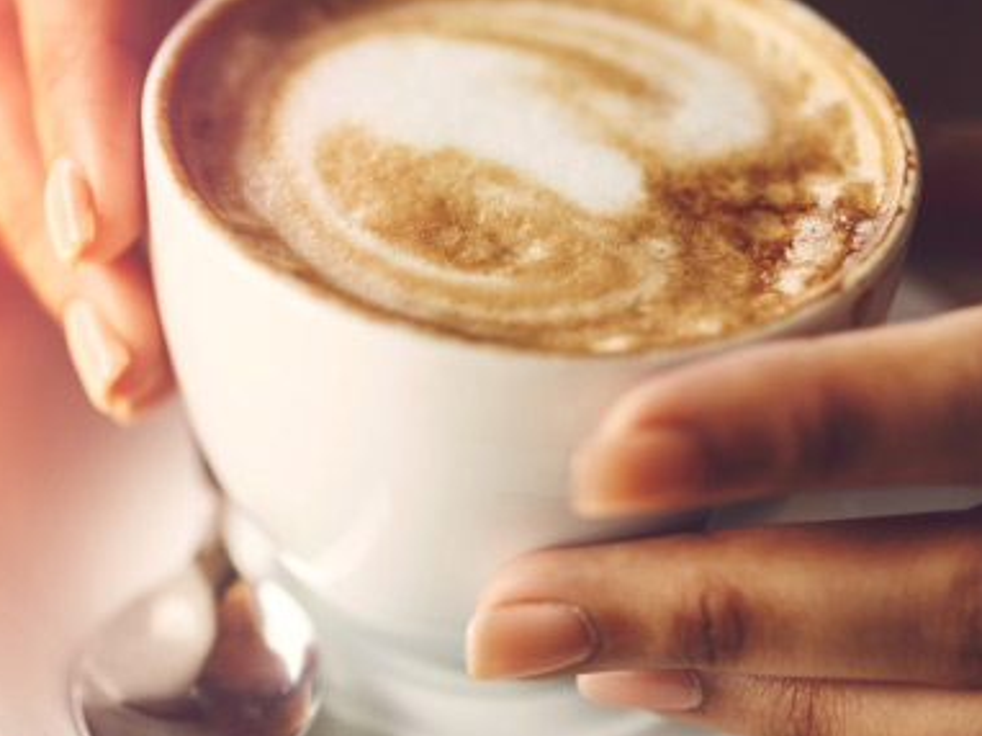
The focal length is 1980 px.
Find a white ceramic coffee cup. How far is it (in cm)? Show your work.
Position in the image: (415, 400)
Edge pixels: (214, 461), (908, 153)
Span in pixels = √((908 - 214)² + (461 - 153)²) = 759 px
Physical span ≈ 9.4 cm
Depth = focal length · physical span / span in pixels = 1980 · 9.4 / 759 = 24.5 cm
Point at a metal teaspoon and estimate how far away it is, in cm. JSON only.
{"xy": [199, 683], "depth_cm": 25.4}
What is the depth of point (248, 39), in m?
0.29
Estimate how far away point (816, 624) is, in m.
0.23
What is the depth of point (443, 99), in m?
0.28
